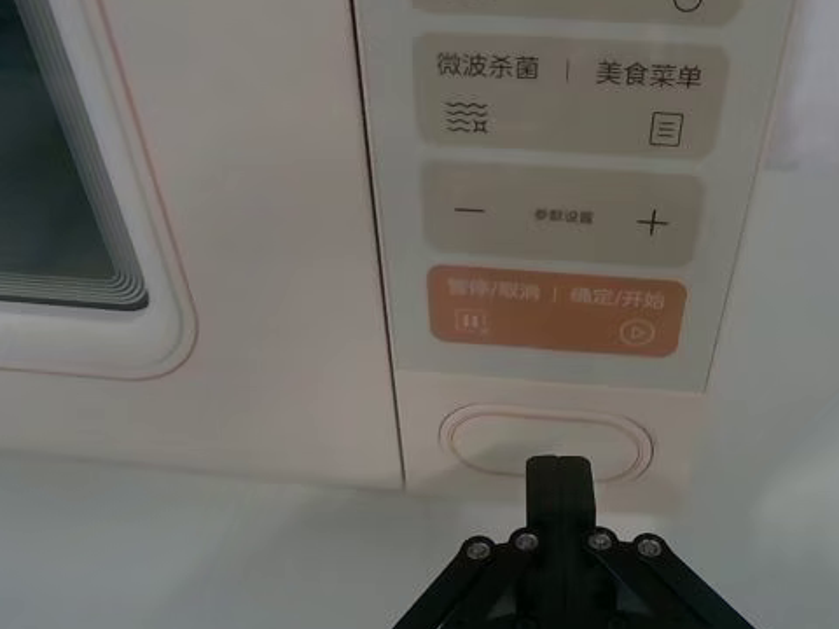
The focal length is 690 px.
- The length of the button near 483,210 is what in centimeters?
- roughly 5.8 cm
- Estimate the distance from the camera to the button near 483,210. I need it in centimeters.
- roughly 14.7 cm
